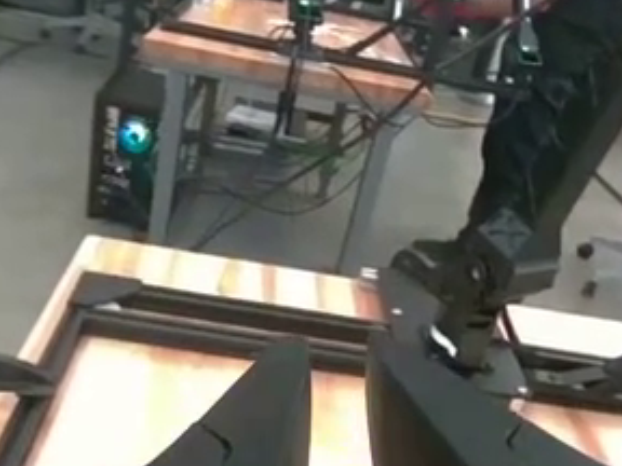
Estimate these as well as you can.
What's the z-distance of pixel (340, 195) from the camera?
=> 9.6 feet
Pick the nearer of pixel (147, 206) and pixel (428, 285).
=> pixel (428, 285)
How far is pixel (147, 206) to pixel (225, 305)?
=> 6.1 feet
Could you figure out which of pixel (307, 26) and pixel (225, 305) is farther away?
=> pixel (307, 26)
